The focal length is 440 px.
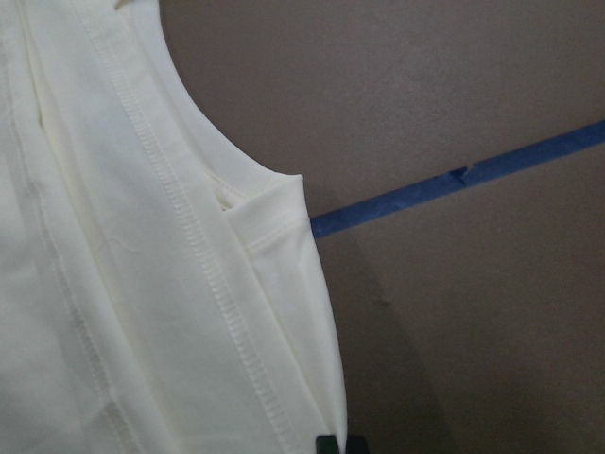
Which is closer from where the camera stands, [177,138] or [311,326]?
[311,326]

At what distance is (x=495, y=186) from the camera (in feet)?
0.627

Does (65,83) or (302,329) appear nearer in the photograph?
(302,329)

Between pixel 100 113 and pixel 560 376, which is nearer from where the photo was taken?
pixel 560 376

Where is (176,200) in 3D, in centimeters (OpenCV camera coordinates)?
(-5.6, -1.1, 19.2)

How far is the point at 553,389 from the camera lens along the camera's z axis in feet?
0.533

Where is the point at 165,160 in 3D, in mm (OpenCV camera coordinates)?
(-63, -30, 200)

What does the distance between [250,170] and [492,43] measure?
135 mm

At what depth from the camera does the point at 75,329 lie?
0.595 ft

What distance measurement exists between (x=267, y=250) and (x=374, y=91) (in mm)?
98

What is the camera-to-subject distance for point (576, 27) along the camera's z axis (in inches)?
8.28

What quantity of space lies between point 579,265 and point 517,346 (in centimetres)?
4.3

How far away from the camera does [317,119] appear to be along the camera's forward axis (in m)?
0.216

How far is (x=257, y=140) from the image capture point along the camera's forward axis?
217 mm

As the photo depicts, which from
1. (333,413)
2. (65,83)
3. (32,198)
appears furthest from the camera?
(65,83)

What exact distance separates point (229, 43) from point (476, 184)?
149mm

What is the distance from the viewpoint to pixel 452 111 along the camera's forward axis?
0.206 m

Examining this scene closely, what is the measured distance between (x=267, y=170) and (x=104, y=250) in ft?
0.262

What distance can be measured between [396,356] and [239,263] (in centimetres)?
7.3

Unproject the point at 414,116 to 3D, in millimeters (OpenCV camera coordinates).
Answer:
(53, -52, 208)

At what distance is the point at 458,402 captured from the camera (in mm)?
166

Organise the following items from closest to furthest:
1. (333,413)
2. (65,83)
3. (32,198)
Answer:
(333,413) < (32,198) < (65,83)

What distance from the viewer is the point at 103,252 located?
19.1 cm
